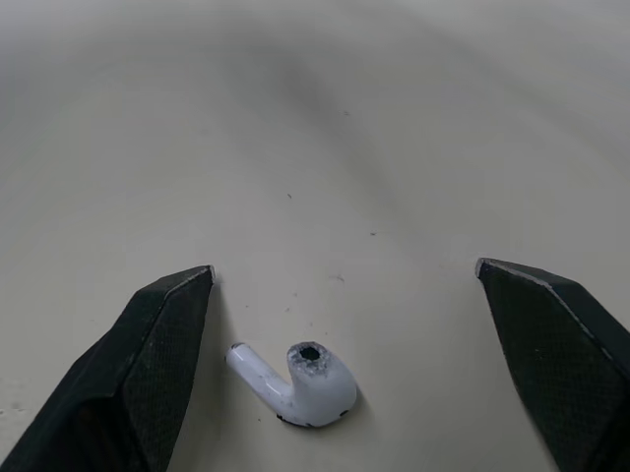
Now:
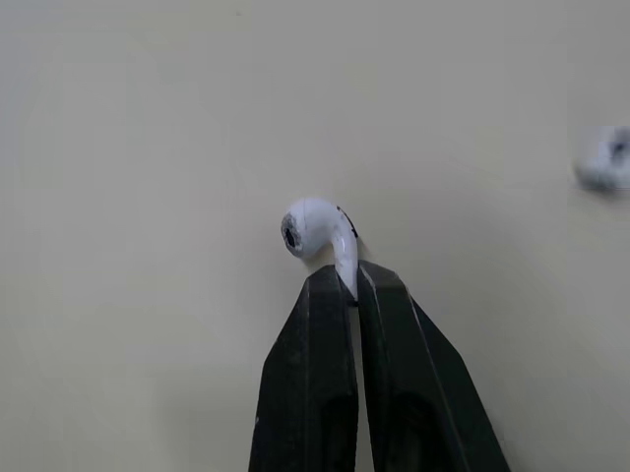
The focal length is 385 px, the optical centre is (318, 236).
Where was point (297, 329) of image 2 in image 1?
on the gripper
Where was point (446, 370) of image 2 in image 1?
on the gripper
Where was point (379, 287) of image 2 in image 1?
on the gripper
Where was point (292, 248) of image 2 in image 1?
moved
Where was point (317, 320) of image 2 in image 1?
on the gripper
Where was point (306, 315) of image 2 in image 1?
on the gripper
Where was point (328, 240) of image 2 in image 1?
moved
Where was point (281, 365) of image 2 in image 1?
on the gripper
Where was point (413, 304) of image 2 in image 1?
on the gripper
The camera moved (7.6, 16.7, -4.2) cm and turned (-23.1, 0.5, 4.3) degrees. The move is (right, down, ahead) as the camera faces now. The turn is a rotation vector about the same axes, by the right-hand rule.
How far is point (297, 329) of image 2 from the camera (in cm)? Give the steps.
Same point in image 1: it moves with the camera, so can't triangulate
Depth: about 7.0 cm
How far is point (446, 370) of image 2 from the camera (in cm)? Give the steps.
Same point in image 1: it moves with the camera, so can't triangulate
Depth: about 6.5 cm
